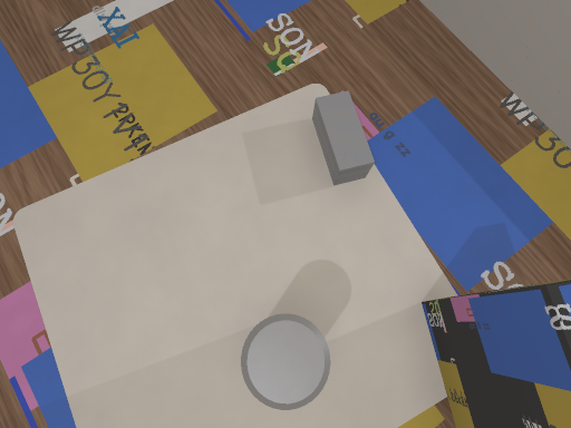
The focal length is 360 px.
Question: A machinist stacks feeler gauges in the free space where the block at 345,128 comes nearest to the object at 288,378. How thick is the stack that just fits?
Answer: 14.4 cm

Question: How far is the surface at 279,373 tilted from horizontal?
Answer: 0 deg

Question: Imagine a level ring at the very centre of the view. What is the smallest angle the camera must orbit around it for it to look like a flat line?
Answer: 73 deg

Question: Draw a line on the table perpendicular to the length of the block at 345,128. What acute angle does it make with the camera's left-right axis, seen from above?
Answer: 19 deg

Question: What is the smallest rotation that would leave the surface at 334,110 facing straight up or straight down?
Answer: 0 deg

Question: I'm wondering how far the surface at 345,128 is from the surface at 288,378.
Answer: 24.4 cm

